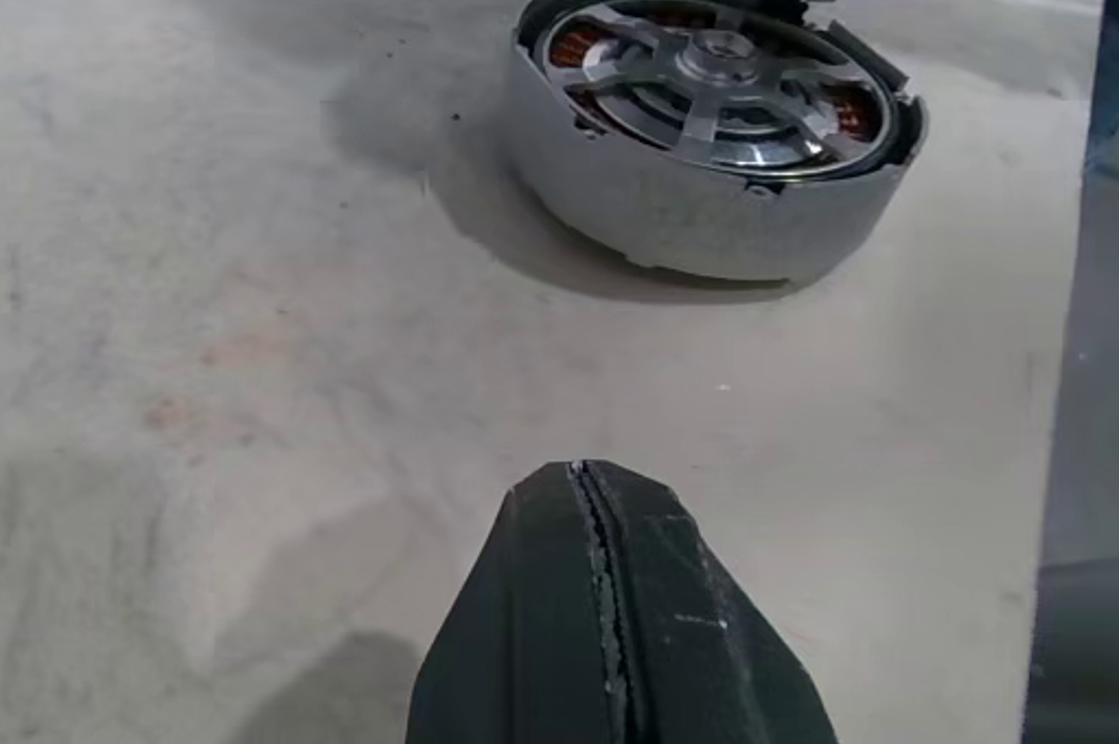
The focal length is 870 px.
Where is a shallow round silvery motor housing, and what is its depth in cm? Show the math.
Position in the image: (706, 132)
Opposite edges: (506, 91), (907, 164)
Size in the image = √((907 − 506)² + (164 − 91)²) = 408 px
Physical size ≈ 7.3 cm
Distance from the camera = focal length × physical size ÷ size in the image = 870 × 7.3 ÷ 408 = 15.6 cm
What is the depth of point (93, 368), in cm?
12.8
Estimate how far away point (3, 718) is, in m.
0.093
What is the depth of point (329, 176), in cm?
16.4
